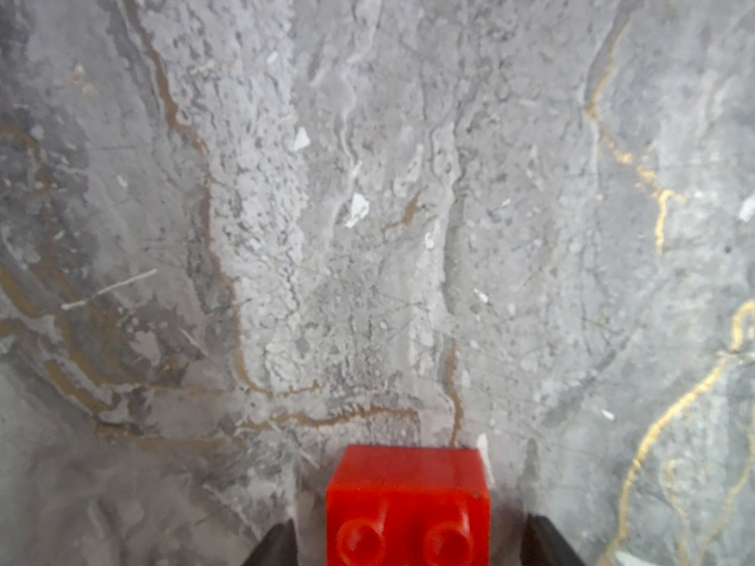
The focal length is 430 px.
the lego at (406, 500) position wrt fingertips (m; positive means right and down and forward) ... -0.001, -0.020, -0.007
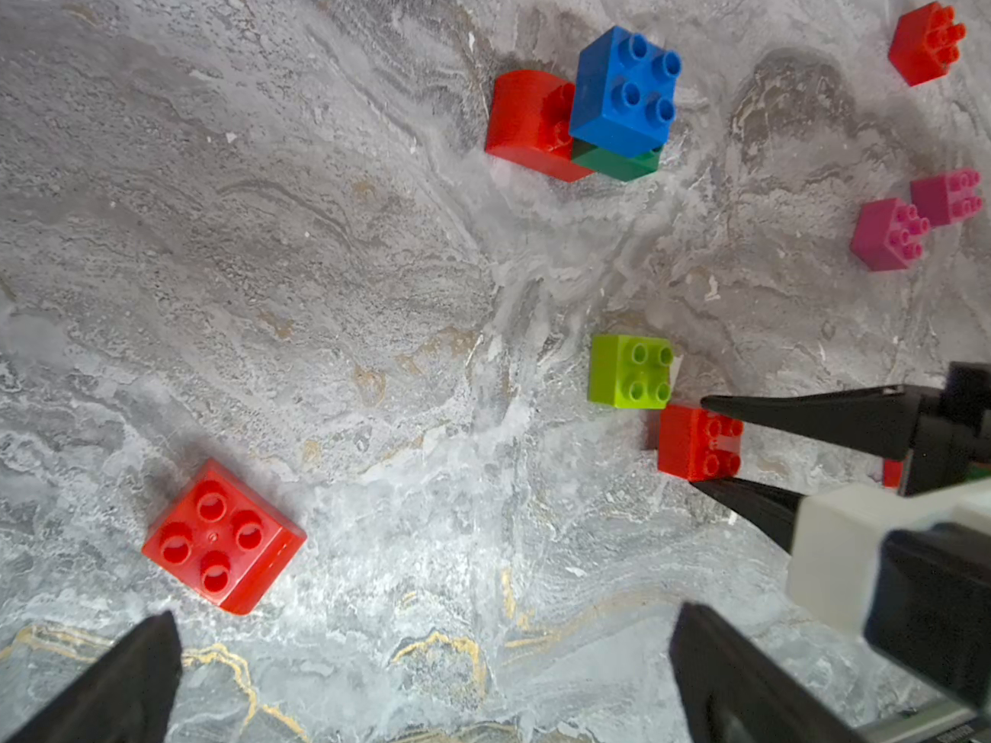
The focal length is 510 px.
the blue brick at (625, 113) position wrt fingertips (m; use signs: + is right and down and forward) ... 0.070, -0.073, 0.133
